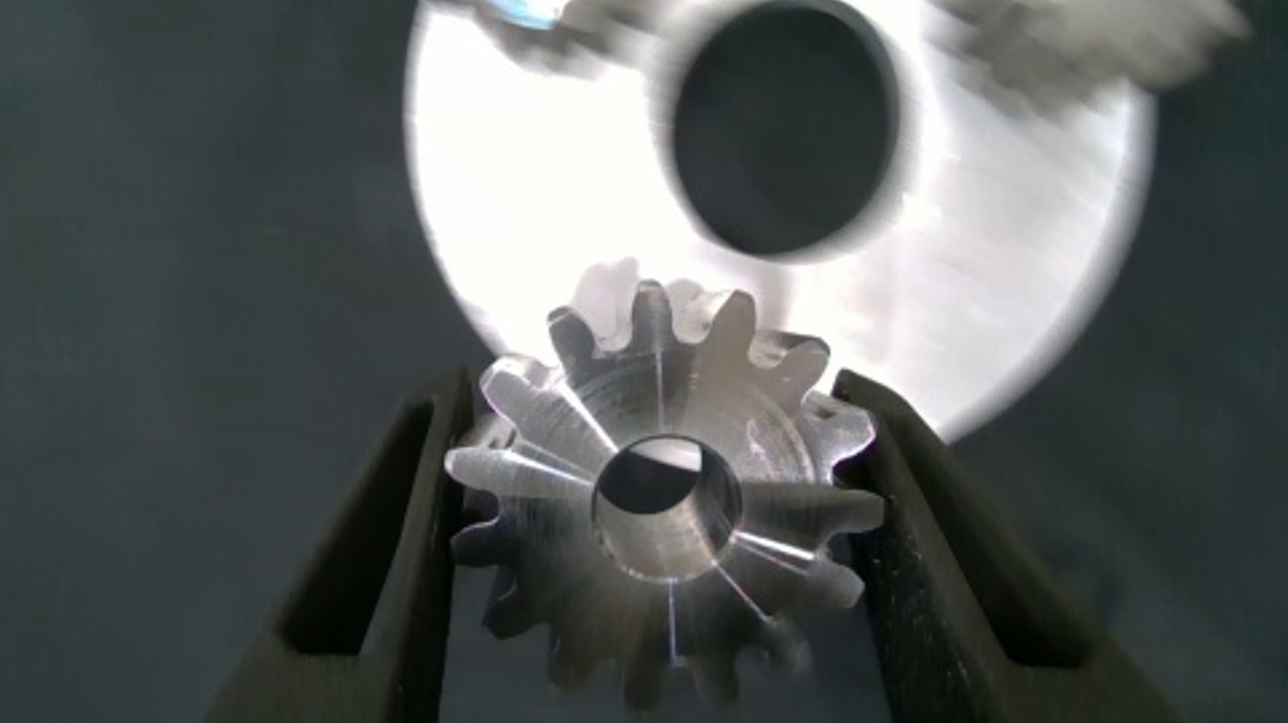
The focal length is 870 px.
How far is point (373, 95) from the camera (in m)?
0.173
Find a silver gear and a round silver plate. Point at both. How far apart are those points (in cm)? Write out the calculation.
Silver gear: at (668, 587), depth ≈ 9.7 cm
Round silver plate: at (946, 293), depth ≈ 17.1 cm
Offset across the image ≈ 7.7 cm
Depth offset = 17.1 - 9.7 = 7.4 cm
Distance = sqrt(offset across the image^2 + depth offset^2) = sqrt(7.7^2 + 7.4^2) = 10.7 cm
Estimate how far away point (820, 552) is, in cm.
9.7
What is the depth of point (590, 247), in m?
0.170
